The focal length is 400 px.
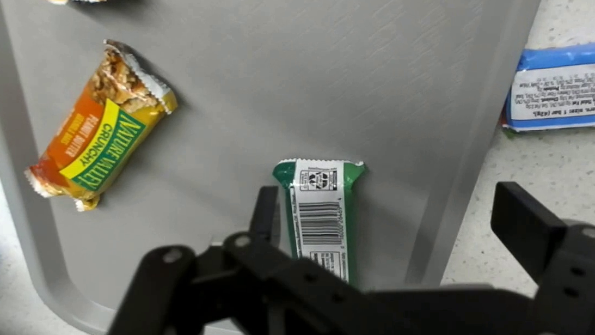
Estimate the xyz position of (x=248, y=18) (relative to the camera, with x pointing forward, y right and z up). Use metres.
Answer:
(0.215, -0.027, 0.081)

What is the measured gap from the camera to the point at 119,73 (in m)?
0.222

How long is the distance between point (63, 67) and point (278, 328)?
22.8cm

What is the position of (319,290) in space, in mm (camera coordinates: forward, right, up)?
(86, 5, -26)

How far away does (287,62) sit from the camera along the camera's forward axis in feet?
0.734

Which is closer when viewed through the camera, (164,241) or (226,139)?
(226,139)

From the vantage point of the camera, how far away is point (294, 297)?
0.086 metres

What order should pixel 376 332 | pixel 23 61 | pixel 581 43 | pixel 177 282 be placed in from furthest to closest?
pixel 23 61 > pixel 581 43 > pixel 177 282 > pixel 376 332

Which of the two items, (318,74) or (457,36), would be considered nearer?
(457,36)

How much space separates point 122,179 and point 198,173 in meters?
0.057

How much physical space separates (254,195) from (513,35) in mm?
178

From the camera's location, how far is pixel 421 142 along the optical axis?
23.5cm

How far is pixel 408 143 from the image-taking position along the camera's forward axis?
0.236 m

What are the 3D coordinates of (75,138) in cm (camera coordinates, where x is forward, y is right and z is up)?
(24.1, -13.2, 1.7)

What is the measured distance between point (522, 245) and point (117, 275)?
30.4 centimetres

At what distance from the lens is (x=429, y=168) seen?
24.2 cm

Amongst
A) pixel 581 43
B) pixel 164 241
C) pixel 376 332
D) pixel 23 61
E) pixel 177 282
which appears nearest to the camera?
pixel 376 332

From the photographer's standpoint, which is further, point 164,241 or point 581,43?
point 164,241

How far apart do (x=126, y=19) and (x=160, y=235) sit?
155 millimetres

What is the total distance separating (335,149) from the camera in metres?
0.246

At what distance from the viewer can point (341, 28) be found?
0.689 feet

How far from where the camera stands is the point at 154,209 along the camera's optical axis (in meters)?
0.291

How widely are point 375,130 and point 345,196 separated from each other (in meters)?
0.043
